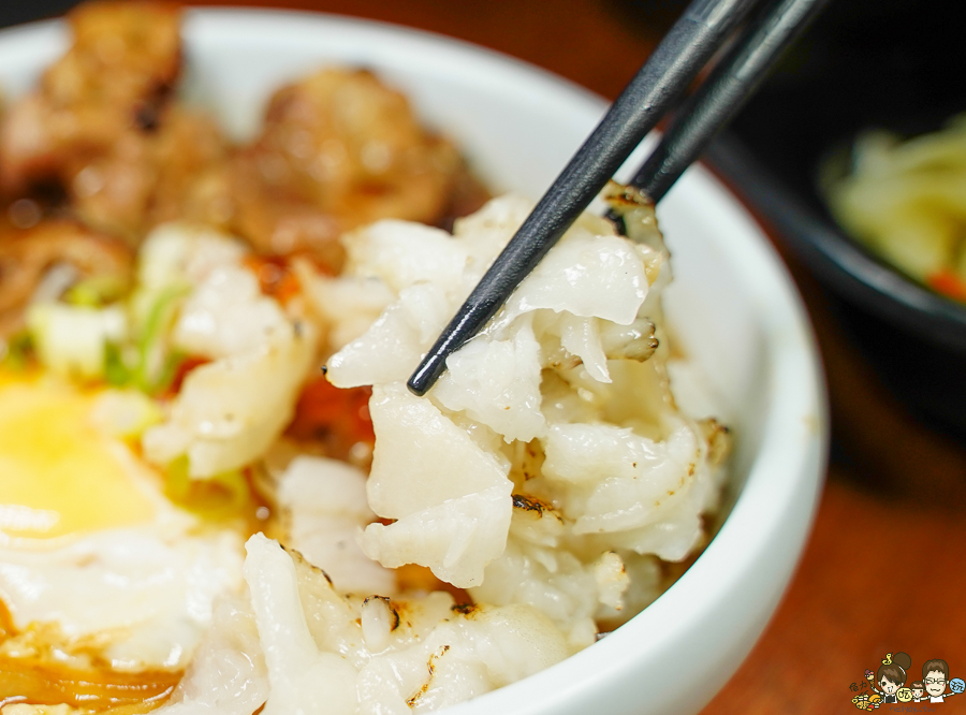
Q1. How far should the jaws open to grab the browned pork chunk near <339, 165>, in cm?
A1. about 4.3 centimeters

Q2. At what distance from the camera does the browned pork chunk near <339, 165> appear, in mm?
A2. about 238 millimeters

